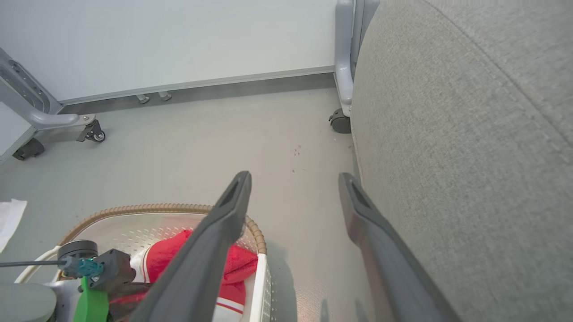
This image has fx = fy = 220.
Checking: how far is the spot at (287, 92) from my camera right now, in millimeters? 686 millimeters.
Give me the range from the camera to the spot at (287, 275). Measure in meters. 0.363 meters.
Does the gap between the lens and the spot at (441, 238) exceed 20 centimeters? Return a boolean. False
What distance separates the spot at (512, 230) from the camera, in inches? 3.6 inches.
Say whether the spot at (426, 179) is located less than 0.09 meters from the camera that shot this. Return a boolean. False
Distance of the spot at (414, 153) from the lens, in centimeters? 16.0 centimeters.
